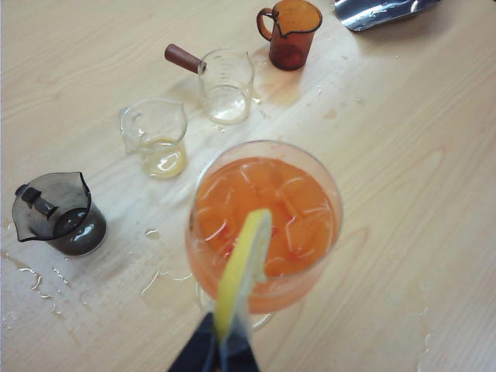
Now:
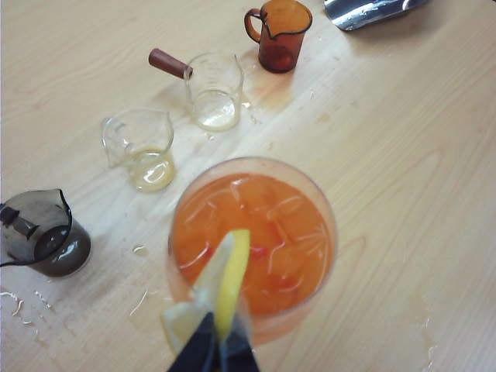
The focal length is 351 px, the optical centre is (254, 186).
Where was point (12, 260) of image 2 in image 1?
[33, 235]
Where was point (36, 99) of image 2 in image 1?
[56, 89]
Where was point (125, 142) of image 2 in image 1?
[141, 131]
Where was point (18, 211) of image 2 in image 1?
[40, 192]
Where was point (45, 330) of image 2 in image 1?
[62, 304]
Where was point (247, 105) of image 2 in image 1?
[257, 100]
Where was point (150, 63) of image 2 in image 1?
[166, 57]
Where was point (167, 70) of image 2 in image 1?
[181, 64]
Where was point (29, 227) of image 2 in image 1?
[49, 208]
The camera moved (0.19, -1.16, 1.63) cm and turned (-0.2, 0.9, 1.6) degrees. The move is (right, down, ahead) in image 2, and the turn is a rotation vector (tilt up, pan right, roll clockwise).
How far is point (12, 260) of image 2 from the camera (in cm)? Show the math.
Same point in image 1: (33, 235)
Lens distortion: small
Corrected for the turn = (33, 235) rotated by (0.2, -0.9, -1.6) degrees = (27, 241)
Shift in y = 241 - 260 = -19 px
Pixels from centre = 241 - 186 = 55 px
Depth = (focal length * move down - pixels from centre * move ahead) / shift = (351 * (-1.16) - 55 * 1.63) / (-19) = (-407.16 - 89.65) / (-19) = -496.81 / (-19) = 26.1 cm
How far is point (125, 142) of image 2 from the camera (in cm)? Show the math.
Same point in image 1: (141, 131)
Lens distortion: small
Corrected for the turn = (141, 131) rotated by (0.2, -0.9, -1.6) degrees = (133, 133)
Shift in y = 133 - 142 = -9 px, too small to triangulate
Estimated depth ≈ 35.7 cm
